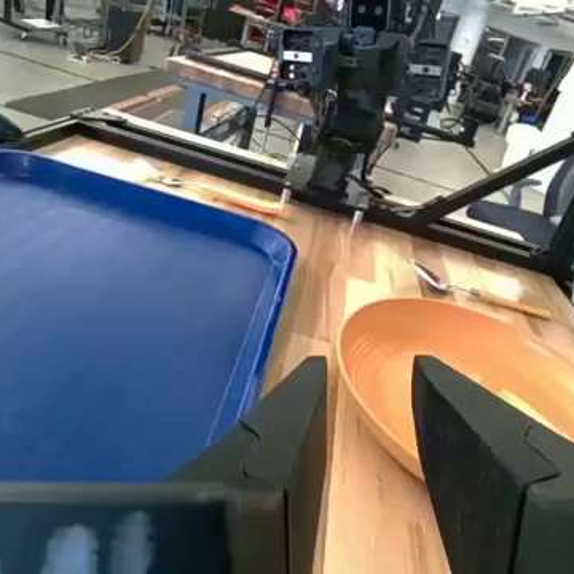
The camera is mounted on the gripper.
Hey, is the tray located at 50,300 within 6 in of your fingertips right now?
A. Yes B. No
B
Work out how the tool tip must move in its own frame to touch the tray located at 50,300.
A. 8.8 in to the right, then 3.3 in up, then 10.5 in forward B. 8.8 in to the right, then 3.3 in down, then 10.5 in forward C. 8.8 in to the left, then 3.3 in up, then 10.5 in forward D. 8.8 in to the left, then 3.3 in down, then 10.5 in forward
D
